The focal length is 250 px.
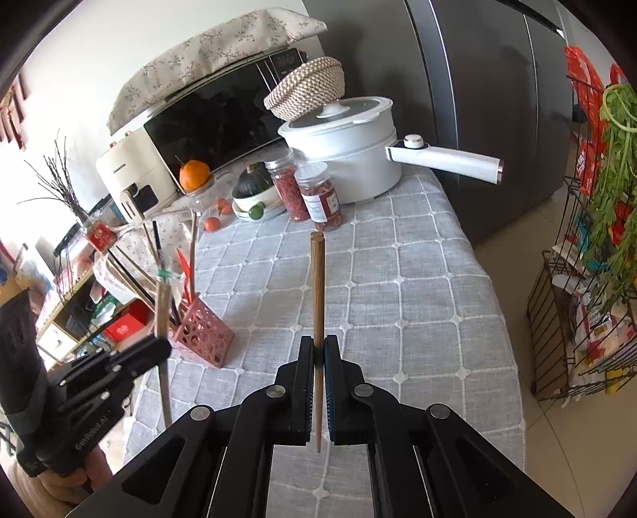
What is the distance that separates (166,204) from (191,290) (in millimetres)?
545

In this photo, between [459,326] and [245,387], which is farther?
[245,387]

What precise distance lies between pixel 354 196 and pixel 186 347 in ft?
1.278

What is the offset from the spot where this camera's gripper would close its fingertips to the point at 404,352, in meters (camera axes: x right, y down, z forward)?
(0.098, 0.048, 0.139)

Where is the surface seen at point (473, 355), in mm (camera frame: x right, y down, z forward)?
(174, 86, 231)

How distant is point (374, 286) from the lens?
342 mm

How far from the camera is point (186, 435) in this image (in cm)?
5.1

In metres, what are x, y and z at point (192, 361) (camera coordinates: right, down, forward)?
(-0.208, 0.132, 0.347)

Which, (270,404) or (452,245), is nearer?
(270,404)

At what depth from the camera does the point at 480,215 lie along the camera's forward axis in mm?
572

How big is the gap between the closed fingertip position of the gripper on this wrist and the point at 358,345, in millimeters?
177

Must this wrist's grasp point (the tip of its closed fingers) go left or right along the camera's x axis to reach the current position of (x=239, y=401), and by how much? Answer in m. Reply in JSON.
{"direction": "left", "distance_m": 0.110}

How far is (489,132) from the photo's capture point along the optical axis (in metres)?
0.394

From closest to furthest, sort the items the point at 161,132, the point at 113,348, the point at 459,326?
the point at 459,326
the point at 161,132
the point at 113,348

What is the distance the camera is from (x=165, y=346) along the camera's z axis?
156 mm

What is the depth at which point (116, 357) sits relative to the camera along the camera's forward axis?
0.407 feet

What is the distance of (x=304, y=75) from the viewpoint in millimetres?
315

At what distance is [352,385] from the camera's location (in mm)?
80

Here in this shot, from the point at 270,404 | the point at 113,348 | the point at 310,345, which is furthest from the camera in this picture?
the point at 113,348

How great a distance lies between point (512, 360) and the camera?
0.209 metres

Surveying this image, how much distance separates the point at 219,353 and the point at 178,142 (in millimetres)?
547

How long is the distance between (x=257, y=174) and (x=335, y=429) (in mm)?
537

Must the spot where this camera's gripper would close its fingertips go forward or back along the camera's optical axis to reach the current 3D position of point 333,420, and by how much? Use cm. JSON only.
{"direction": "back", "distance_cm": 6.2}

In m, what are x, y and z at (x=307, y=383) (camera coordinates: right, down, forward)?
(-0.004, 0.037, 0.084)

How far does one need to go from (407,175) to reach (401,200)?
0.314 ft

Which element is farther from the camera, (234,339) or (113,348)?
(113,348)

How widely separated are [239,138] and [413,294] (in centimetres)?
58.3
